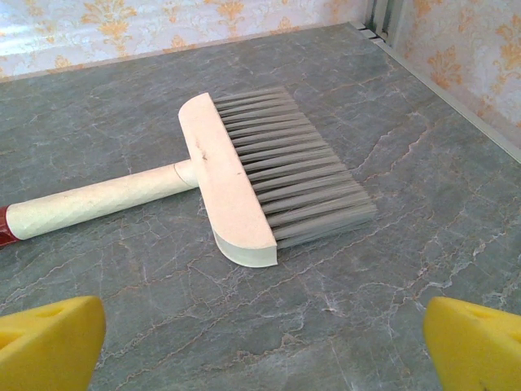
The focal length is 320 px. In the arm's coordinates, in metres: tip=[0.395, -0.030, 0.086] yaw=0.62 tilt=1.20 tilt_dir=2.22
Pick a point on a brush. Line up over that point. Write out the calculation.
Brush: at (237, 180)
Where the gripper would land: (276, 374)
Gap right in the picture ≈ -0.021 m
Gap up in the picture ≈ 0.102 m
Picture right, in the arm's axes = (cos(yaw), sin(yaw)) = (cos(0.62), sin(0.62)) = (0.814, 0.581)
Picture up, in the arm's axes = (-sin(yaw), cos(yaw)) = (-0.581, 0.814)
Move = gap right × picture right + gap up × picture up = -0.021 × (0.814, 0.581) + 0.102 × (-0.581, 0.814) = (-0.076, 0.071) m
New position = tip + move = (0.395, -0.030) + (-0.076, 0.071) = (0.319, 0.041) m
Length of the move = √((-0.076)² + 0.071²) = 0.104 m
Lined up before moving (within 0.02 m)? 0.104 ≥ 0.02, so no
